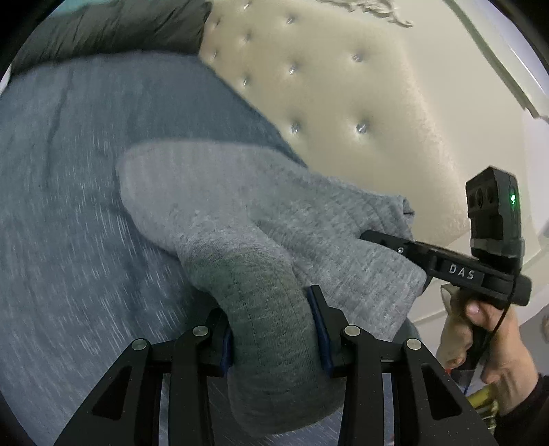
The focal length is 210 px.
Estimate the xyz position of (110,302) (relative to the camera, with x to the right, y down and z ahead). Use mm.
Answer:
(-143, 60, 137)

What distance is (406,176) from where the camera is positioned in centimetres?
26.5

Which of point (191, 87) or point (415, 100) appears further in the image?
point (191, 87)

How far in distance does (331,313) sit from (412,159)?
0.917 feet

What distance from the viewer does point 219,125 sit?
0.329m

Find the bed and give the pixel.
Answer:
[69, 206]

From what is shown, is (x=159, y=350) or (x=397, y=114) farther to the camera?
(x=397, y=114)

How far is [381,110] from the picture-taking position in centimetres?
25.4

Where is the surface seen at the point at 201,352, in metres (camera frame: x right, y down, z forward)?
(-0.028, 0.045, 0.069)

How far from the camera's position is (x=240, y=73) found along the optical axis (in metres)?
0.391

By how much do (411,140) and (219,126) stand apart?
315 mm

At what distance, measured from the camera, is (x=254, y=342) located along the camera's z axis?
0.260 ft

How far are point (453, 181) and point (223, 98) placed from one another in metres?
0.460

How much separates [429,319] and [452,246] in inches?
6.04

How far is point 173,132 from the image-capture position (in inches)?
10.72

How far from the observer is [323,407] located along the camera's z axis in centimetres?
7.0

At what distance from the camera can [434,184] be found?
23.9cm

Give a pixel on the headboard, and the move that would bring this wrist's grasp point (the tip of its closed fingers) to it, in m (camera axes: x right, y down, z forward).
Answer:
[342,103], offset (0.113, -0.249, 0.157)

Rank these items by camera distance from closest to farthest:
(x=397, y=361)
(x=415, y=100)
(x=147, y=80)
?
(x=397, y=361) < (x=415, y=100) < (x=147, y=80)
